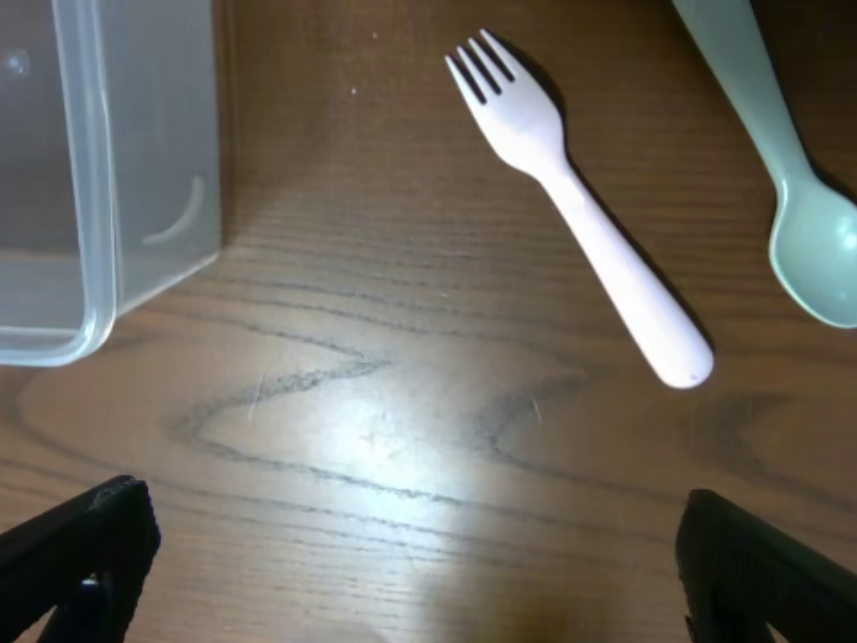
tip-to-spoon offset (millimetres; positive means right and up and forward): [+149, +9, +127]
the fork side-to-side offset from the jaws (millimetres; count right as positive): +35
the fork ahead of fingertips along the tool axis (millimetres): 151
